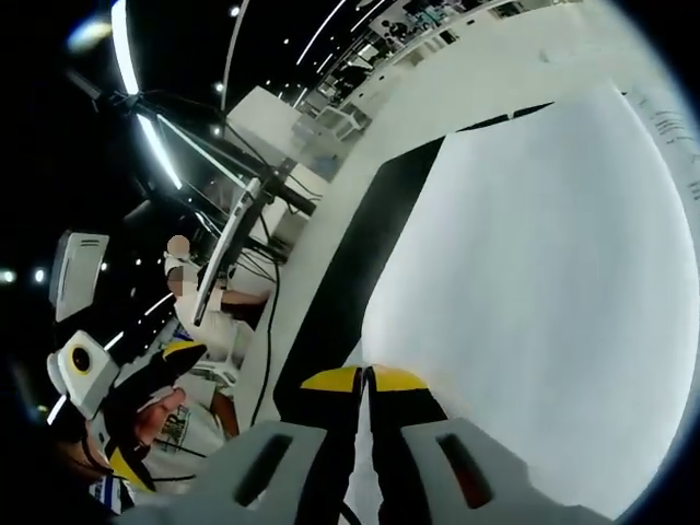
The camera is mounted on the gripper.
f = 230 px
The difference in camera distance, the surface at (183,304) minus the page @ (525,272), is 111.5 cm.
